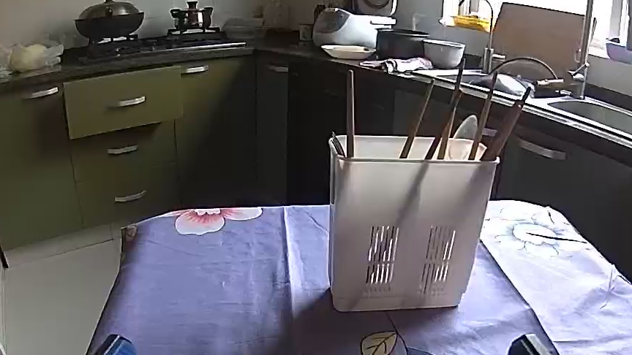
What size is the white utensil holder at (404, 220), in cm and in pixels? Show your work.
Physical size ≈ 15.9 cm
Edges: (413, 143), (413, 307)
Size in pixels = 307 - 143 = 164 px
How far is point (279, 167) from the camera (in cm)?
199.5
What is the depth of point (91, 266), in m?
1.70
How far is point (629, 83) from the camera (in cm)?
116.7
